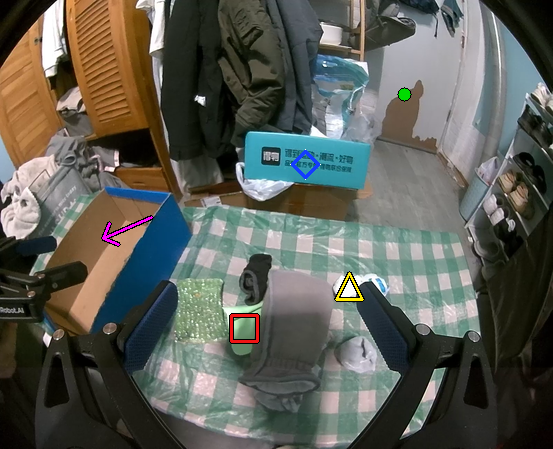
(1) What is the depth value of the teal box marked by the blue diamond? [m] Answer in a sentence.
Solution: The camera's distance to the teal box marked by the blue diamond comes out to 0.553 meters.
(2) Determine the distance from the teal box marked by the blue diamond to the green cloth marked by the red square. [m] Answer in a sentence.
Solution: The straight-line distance between the teal box marked by the blue diamond and the green cloth marked by the red square is 0.433 meters.
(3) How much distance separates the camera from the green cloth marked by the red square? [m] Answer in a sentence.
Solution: The camera is separated from the green cloth marked by the red square by 0.296 meters.
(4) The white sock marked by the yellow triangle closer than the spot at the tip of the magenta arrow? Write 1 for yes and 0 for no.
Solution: 1
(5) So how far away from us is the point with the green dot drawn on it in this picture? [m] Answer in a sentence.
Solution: Along the camera's viewing axis, the point with the green dot drawn on it is 1.094 meters out.
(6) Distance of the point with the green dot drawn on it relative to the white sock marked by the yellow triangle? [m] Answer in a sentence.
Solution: Taking depth into account, the white sock marked by the yellow triangle and the point with the green dot drawn on it are 1.557 meters apart.
